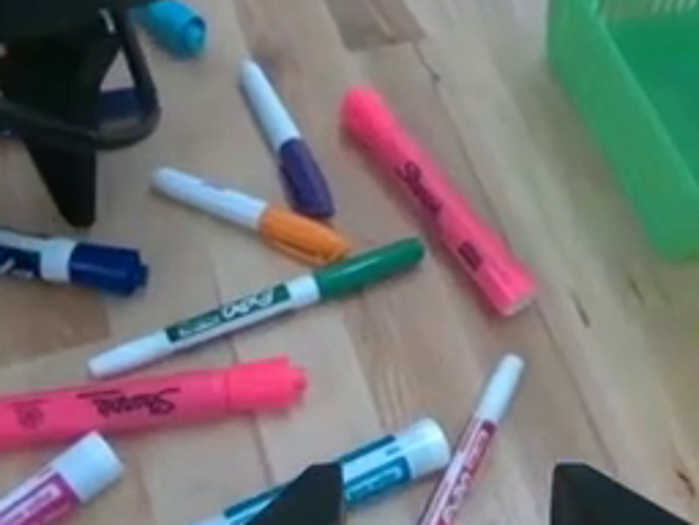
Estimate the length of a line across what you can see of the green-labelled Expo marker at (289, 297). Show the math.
Real size ≈ 13.8 cm
Opposite edges: (88, 371), (425, 248)
Apparent size = √((425 - 88)² + (371 - 248)²) = 359 px
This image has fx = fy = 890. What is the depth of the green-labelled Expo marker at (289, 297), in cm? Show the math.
Depth = focal length · real size / apparent size = 890 · 13.8 / 359 = 34.2 cm
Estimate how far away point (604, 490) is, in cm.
9.7
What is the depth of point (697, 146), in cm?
40.0
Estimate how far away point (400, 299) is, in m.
0.356
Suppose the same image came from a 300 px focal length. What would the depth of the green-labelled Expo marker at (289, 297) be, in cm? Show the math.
Depth = focal length · real size / apparent size = 300 · 13.8 / 359 = 11.5 cm
